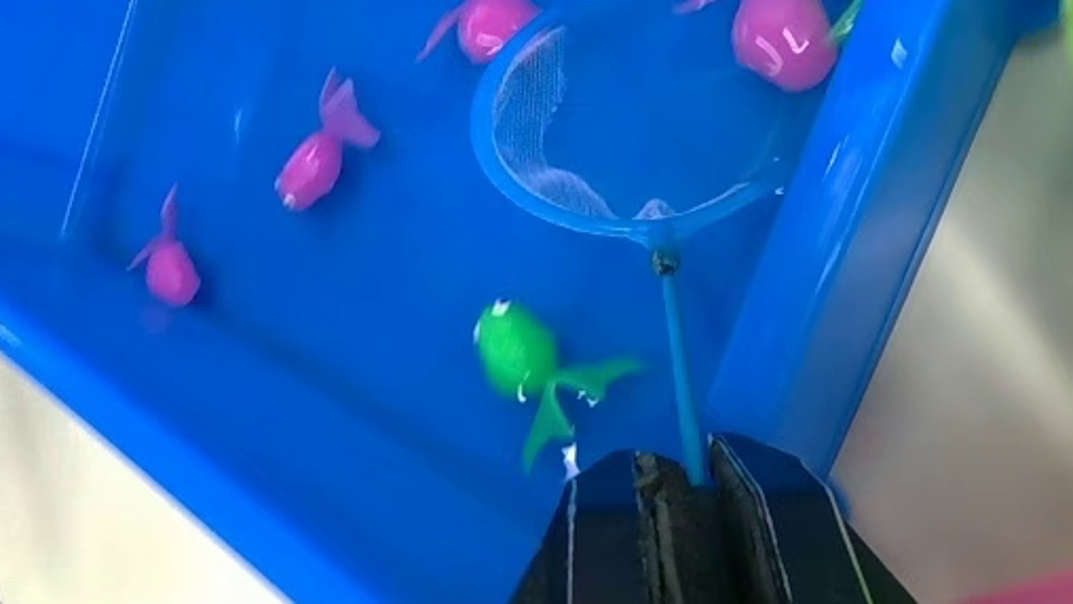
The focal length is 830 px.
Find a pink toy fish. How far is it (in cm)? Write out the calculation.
Position in the image: (309, 174)
Edges: (302, 210), (355, 102)
Size in pixels = √((355 - 302)² + (210 - 102)²) = 120 px
True size ≈ 3.3 cm
Depth = focal length · true size / size in pixels = 830 · 3.3 / 120 = 22.8 cm
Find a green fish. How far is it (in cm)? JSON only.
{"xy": [516, 349], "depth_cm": 18.0}
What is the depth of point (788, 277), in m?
0.103
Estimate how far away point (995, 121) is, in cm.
15.6
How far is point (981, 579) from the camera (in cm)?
15.7
